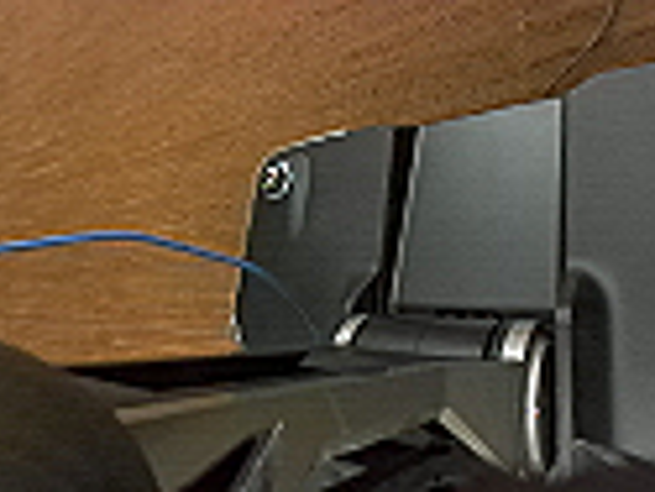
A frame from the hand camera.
Seen from the camera, the surface at column 427, row 306 lies at a depth of 20.1 in.
The camera is separated from the surface at column 306, row 300 by 23.0 in.
From the lens, the surface at column 102, row 196 is about 53.2 in away.
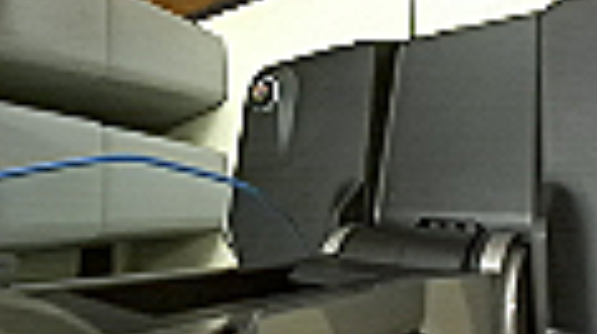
Seen from the camera, the surface at column 306, row 189 lies at a depth of 23.4 in.
The camera is separated from the surface at column 154, row 230 by 37.5 in.
From the lens, the surface at column 346, row 144 is about 22.2 in away.
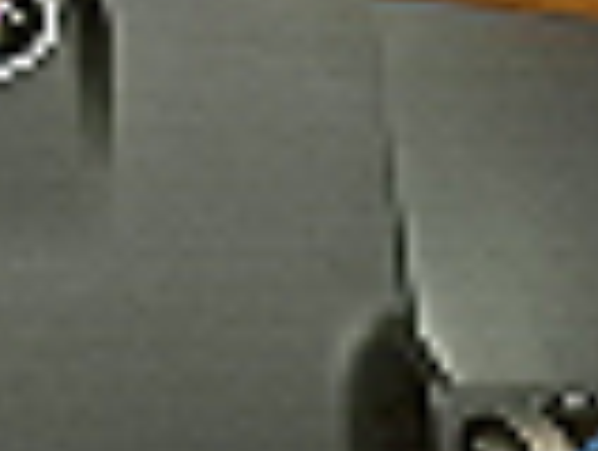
Seen from the camera, the surface at column 434, row 321 lies at a depth of 19.3 in.
The camera is separated from the surface at column 411, row 140 by 21.2 in.
From the lens, the surface at column 186, row 107 is about 18.8 in away.
